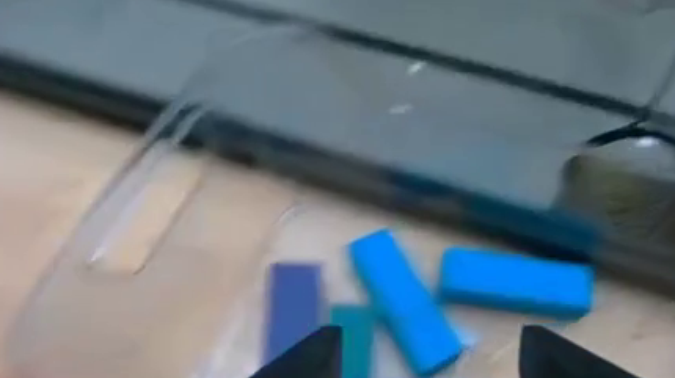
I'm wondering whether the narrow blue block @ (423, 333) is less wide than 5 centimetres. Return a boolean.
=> True
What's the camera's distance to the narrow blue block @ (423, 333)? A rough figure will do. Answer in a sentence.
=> The z-distance from the camera to the narrow blue block @ (423, 333) is 24 centimetres.
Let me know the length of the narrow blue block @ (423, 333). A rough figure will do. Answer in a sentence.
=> Measured end to end, the narrow blue block @ (423, 333) is approximately 8 centimetres.
